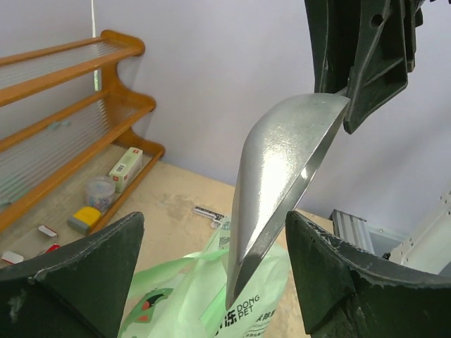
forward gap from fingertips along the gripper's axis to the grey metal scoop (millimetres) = 9
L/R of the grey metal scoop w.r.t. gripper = right
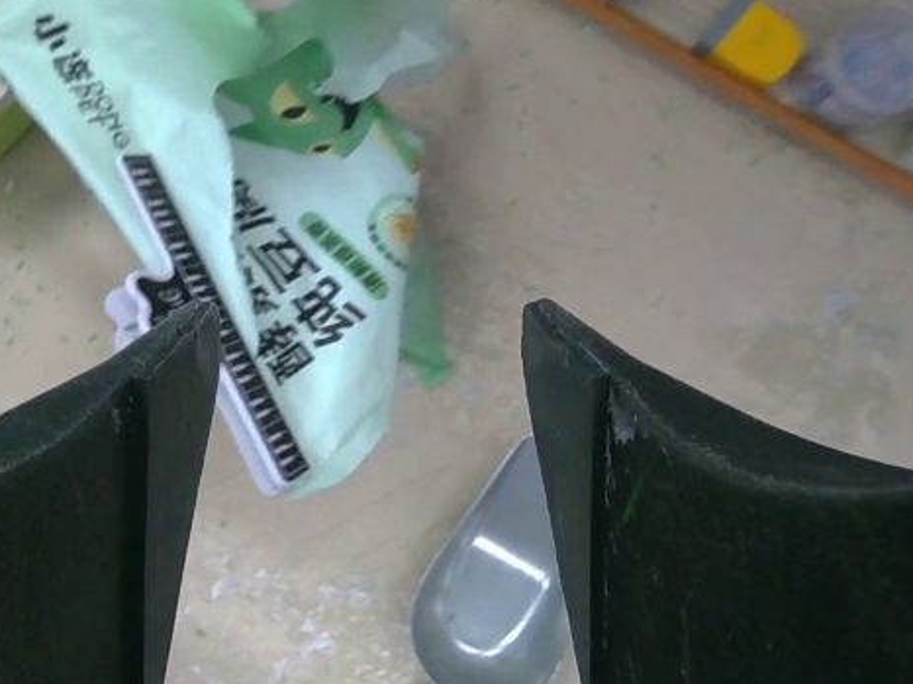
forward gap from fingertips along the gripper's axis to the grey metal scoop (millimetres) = 12
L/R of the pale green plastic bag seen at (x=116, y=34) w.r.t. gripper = left
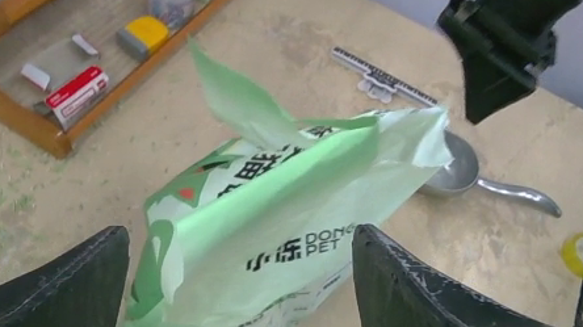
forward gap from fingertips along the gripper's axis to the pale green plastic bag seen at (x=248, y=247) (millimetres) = 53
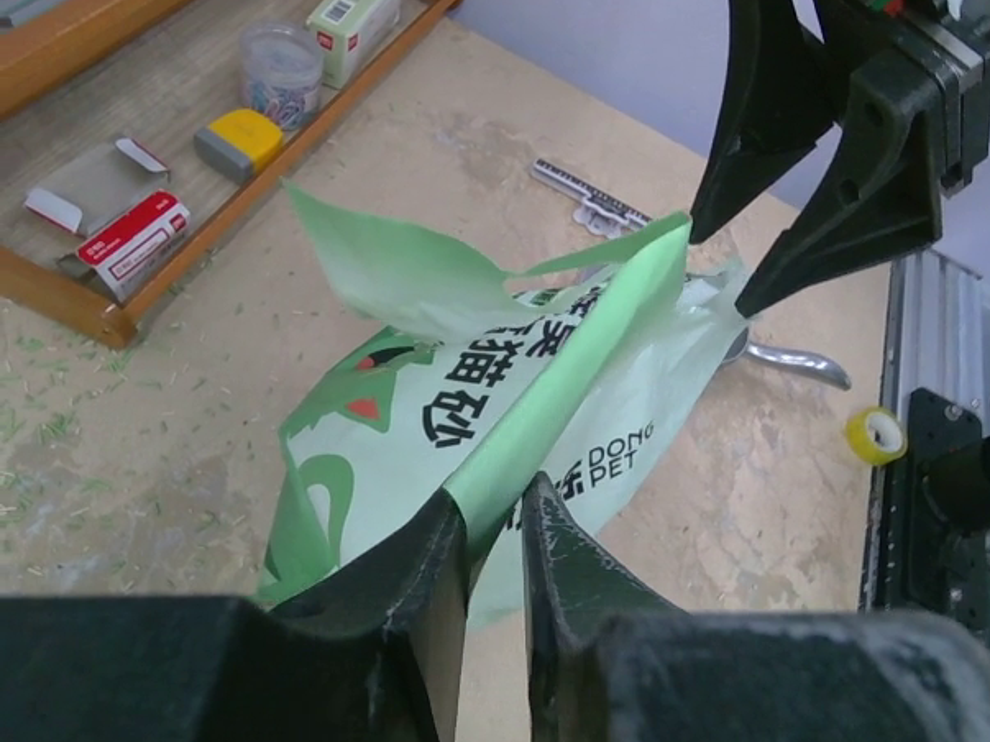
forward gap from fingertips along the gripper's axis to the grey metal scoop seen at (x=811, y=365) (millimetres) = 259
